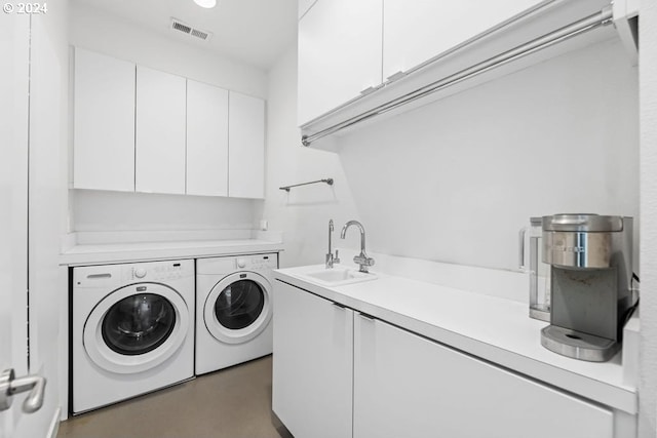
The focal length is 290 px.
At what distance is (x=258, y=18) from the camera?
7.62ft

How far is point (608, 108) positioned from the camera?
0.92 m

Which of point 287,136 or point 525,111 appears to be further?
point 287,136

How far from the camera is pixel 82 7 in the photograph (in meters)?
2.25

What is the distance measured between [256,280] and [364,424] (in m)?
1.58

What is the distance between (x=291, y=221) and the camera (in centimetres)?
263

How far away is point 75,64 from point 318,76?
1845mm

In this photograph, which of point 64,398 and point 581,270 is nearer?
point 581,270

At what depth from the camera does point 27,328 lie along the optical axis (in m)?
0.80

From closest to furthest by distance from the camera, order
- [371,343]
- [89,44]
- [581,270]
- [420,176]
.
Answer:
[581,270] < [371,343] < [420,176] < [89,44]

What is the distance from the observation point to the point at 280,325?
1.59 metres

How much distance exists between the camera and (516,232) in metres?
1.14

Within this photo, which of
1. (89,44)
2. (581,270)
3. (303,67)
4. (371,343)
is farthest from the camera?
(89,44)

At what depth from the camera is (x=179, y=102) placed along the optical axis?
8.25 ft

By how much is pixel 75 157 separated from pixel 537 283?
2856 millimetres

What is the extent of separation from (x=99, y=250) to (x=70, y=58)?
1.45 meters

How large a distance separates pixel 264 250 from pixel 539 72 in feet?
7.05

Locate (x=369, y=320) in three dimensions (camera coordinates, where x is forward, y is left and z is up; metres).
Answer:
(1.07, -0.15, -0.38)

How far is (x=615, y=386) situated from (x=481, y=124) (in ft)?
3.33

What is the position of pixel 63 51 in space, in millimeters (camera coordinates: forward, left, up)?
(1929, 1777, 1120)

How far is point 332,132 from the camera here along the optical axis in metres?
1.79

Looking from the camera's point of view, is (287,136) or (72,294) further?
(287,136)

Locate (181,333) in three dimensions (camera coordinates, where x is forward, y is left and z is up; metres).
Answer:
(2.09, 1.07, -0.83)
